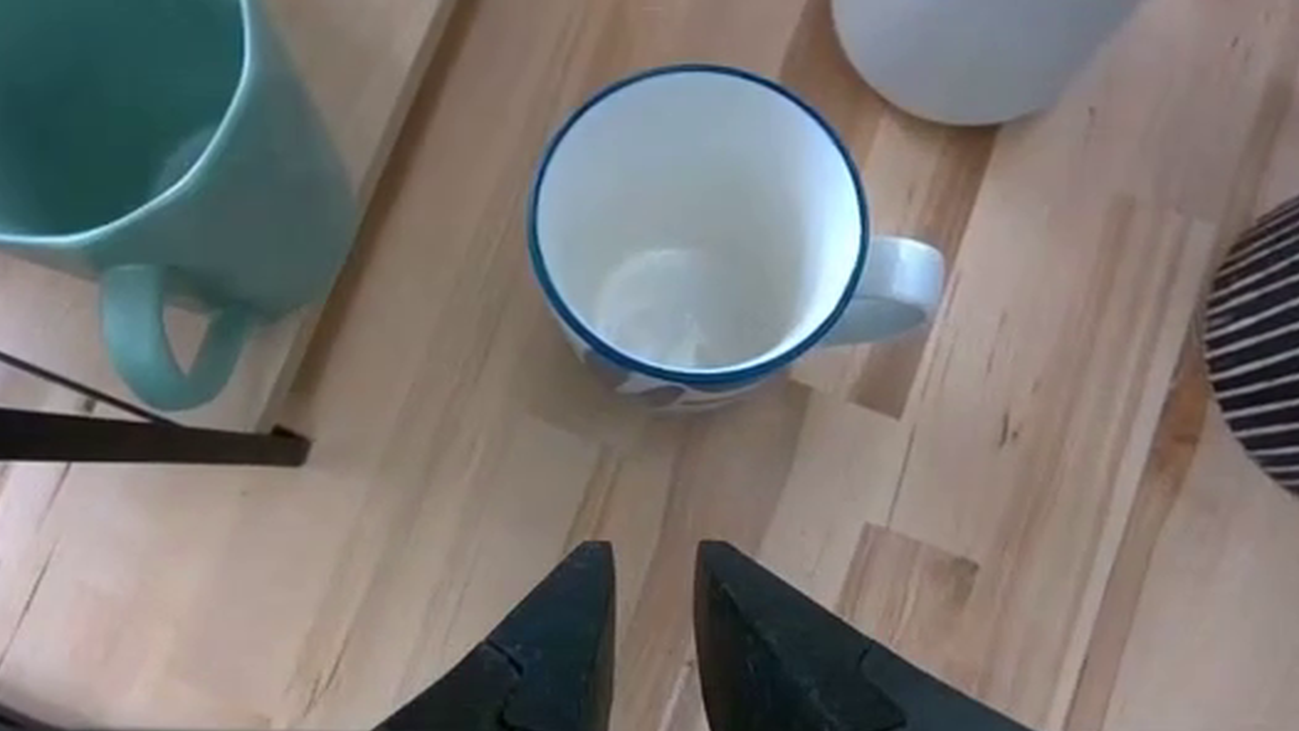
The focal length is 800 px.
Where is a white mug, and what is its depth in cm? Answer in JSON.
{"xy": [712, 267], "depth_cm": 30.5}
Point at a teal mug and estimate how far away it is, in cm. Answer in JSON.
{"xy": [97, 132], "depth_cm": 23.1}
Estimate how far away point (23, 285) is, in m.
0.273
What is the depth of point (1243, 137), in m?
0.304
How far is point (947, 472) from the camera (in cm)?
29.3
